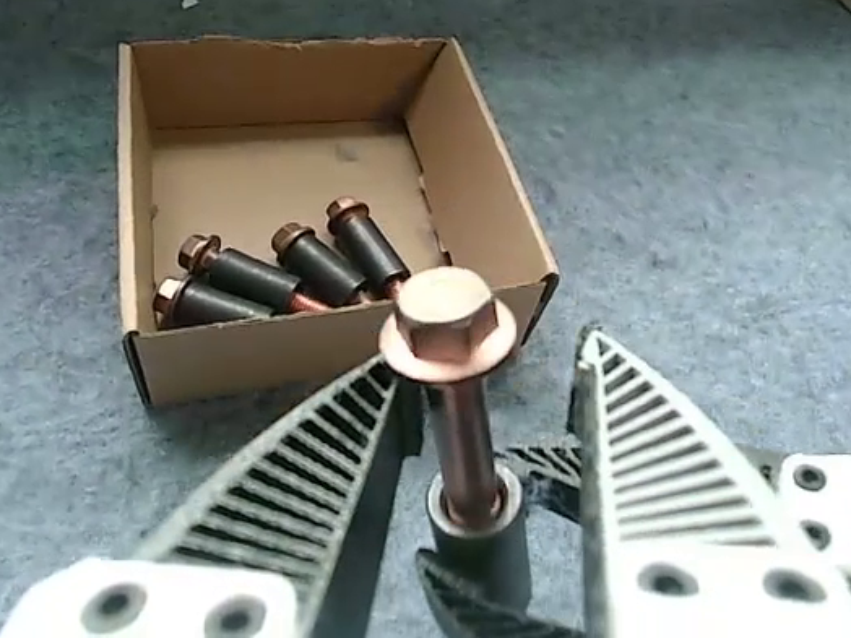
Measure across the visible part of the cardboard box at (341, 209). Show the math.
Physical size ≈ 15.1 cm
Endpoints: (120, 225), (524, 196)
Size in the image = √((524 − 120)² + (225 − 196)²) = 405 px
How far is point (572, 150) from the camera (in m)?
0.41
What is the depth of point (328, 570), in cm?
8.1
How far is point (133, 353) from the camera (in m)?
0.24
